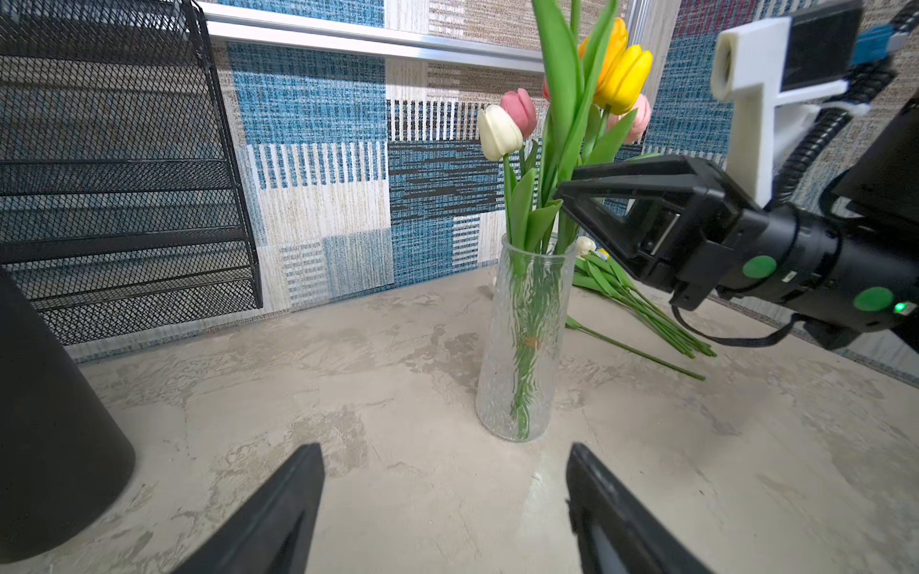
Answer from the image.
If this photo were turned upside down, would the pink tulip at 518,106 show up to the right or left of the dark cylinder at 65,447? Left.
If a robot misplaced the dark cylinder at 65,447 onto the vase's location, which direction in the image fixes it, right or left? Left.
